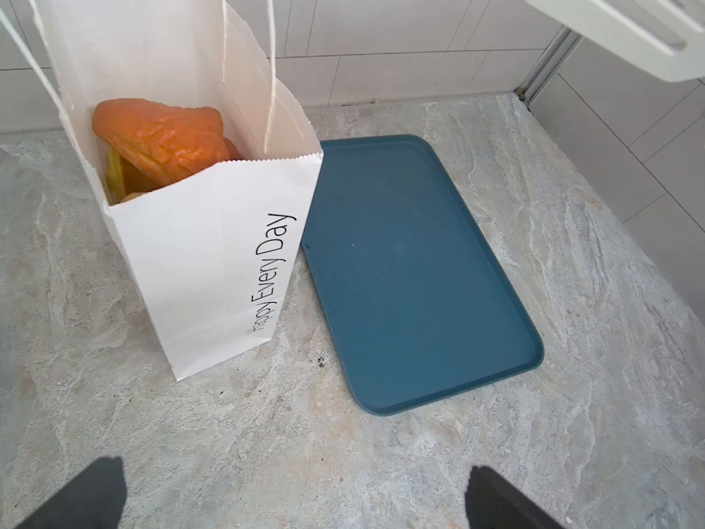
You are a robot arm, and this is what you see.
For the next grasp on the fake bread, shift left or shift right? In the photo, the fake bread is found to the left of the gripper.
For the next grasp on the paper bag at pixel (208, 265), shift left or shift right? In the photo, the paper bag is found to the left of the gripper.
What's the vertical misalignment between the gripper heading and the fake bread, seen in the wrist cam? In tool coordinates, the vertical delta from the gripper's pointing axis to the fake bread is 1.6 in up.
